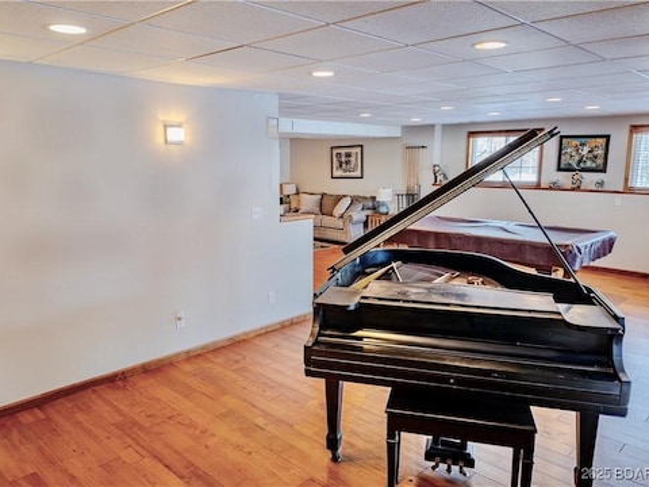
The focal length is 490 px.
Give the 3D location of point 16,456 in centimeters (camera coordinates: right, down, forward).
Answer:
(-175, 121, 271)

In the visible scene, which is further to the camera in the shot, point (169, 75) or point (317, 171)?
point (317, 171)

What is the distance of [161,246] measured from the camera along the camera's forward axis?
379cm

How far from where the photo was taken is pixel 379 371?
2205 mm

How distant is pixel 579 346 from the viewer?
83.9 inches

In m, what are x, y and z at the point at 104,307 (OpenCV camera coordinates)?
(-1.61, 0.47, 3.52)

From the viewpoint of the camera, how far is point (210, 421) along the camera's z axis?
309 cm

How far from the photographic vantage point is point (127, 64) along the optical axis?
2924 mm

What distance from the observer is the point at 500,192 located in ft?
26.4

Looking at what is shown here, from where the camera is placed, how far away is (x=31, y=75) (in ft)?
9.73

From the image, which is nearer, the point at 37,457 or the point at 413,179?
the point at 37,457

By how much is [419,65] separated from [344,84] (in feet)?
2.94

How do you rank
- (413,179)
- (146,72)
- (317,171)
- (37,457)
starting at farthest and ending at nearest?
(317,171) > (413,179) > (146,72) > (37,457)

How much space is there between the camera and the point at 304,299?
5.07m

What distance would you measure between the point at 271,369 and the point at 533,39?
287cm

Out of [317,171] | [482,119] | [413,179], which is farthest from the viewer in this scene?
[317,171]

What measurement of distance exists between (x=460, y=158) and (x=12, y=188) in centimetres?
714

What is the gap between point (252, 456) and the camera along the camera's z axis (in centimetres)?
273

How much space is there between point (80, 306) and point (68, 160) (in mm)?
1017

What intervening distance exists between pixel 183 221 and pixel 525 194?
5895 mm

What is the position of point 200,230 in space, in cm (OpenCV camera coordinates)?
(-103, -11, 402)

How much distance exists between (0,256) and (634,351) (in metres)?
5.02

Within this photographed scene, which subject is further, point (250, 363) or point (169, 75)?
point (250, 363)
